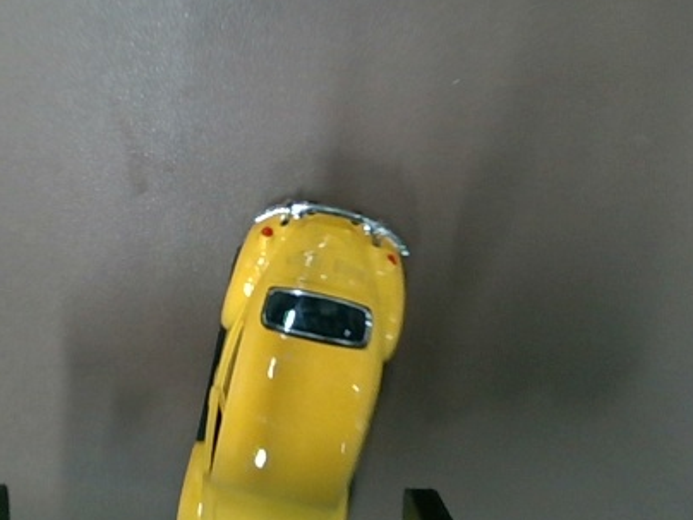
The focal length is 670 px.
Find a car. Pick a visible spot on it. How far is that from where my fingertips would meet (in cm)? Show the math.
Where the fingertips would meet: at (208, 500), depth ≈ 16.4 cm
Car: at (316, 292), depth ≈ 15.0 cm
Ahead = object depth − fingertip depth = 15.0 − 16.4 = -1.4 cm
Right of the fingertips ≈ 2.5 cm
Down from the fingertips ≈ -5.3 cm
Distance = √(ahead² + right² + down²) = √((-1.4)² + 2.5² + (-5.3)²) = 6.0 cm
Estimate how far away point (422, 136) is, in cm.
17.2
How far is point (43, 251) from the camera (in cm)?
18.6
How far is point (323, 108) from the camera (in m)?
0.172
